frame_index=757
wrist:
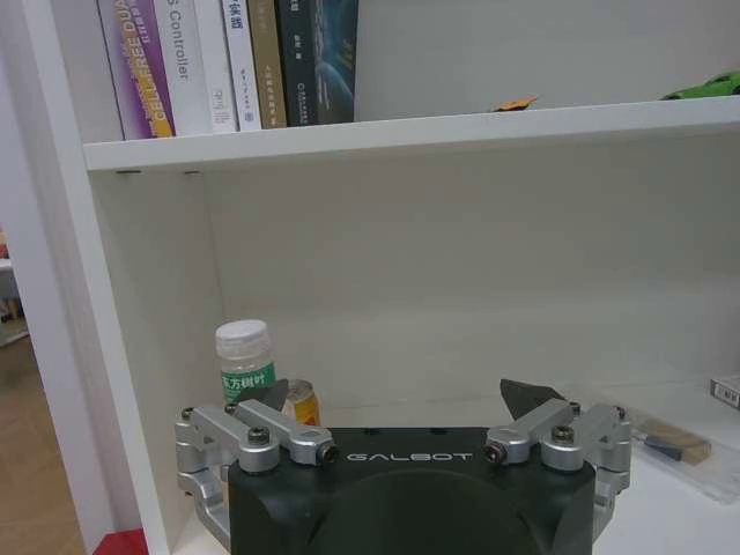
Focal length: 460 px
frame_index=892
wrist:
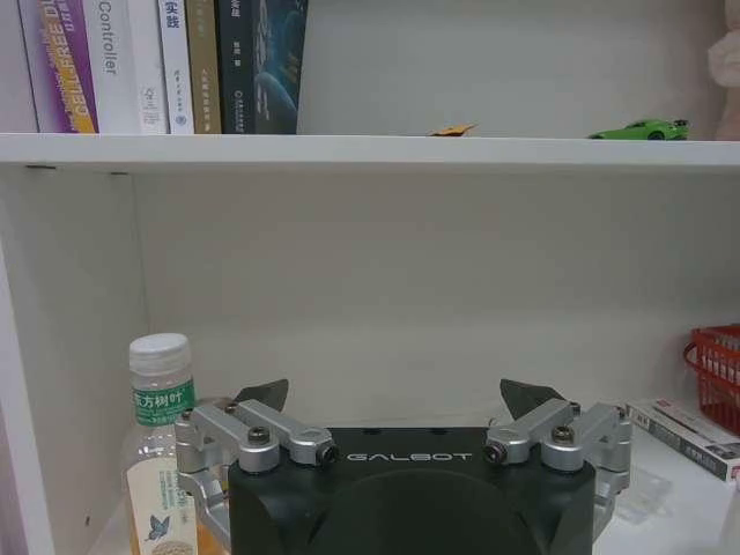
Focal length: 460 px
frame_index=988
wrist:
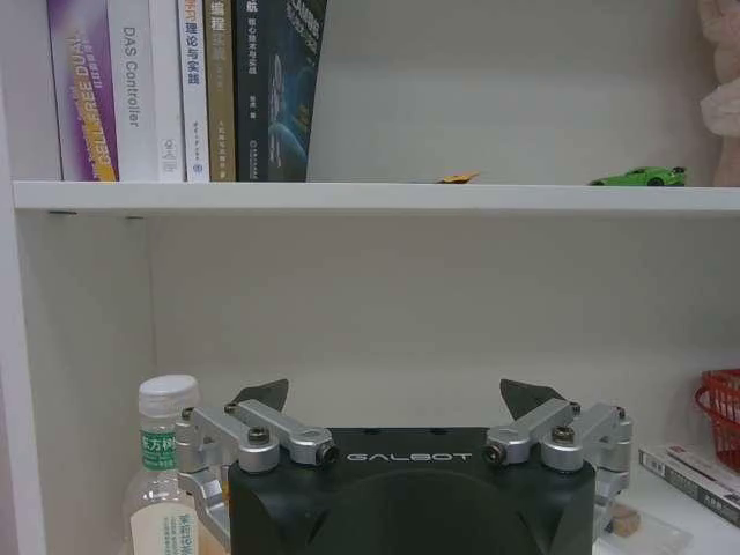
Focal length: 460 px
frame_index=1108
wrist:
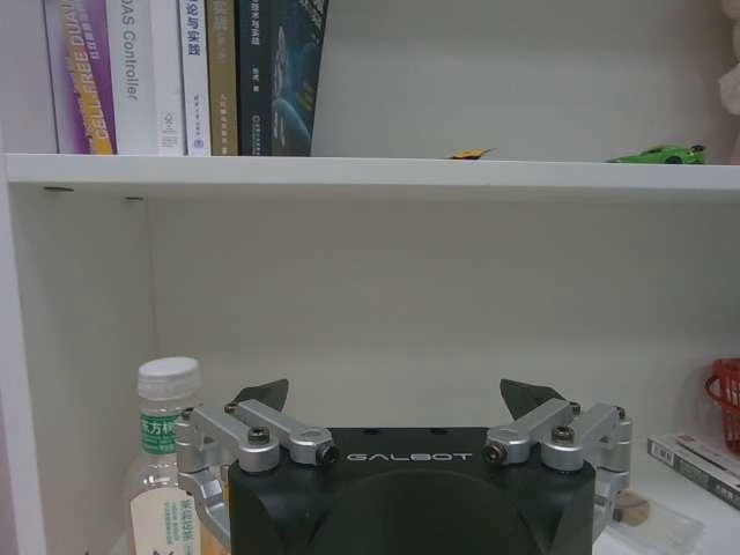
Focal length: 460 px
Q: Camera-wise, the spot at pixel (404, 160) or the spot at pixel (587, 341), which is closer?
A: The spot at pixel (404, 160).
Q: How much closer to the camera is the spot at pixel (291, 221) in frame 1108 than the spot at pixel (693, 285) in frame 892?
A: 9.5cm.
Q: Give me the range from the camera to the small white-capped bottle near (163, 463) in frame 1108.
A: ~30.2cm.
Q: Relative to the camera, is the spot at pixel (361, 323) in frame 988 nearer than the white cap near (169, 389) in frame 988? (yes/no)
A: No.
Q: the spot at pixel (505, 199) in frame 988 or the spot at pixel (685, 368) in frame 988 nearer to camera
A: The spot at pixel (505, 199) in frame 988.
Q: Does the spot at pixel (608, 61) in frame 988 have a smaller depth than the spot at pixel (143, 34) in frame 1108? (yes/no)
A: No.
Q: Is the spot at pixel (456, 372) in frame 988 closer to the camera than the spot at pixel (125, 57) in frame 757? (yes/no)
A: No.
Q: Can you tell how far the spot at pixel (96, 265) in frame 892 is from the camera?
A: ~42.1cm.
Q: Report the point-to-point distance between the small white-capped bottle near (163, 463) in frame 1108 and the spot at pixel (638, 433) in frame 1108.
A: ~60.8cm.
